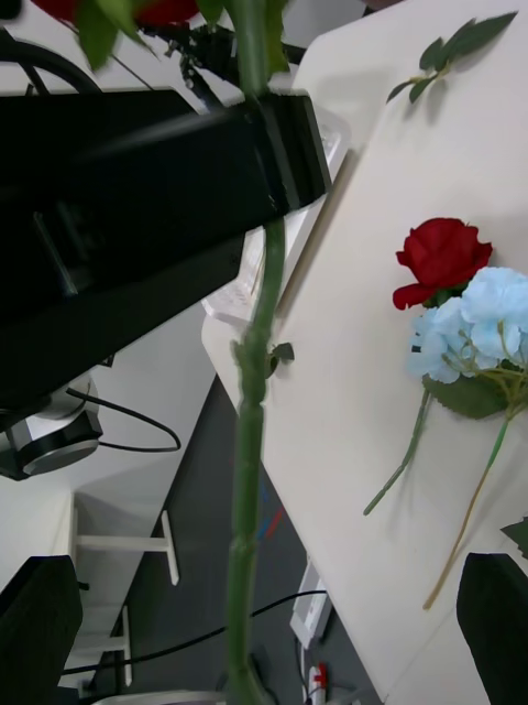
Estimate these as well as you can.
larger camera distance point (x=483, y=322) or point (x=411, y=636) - Point (x=411, y=636)
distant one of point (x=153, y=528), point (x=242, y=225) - Point (x=153, y=528)
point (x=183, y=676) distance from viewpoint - 94in
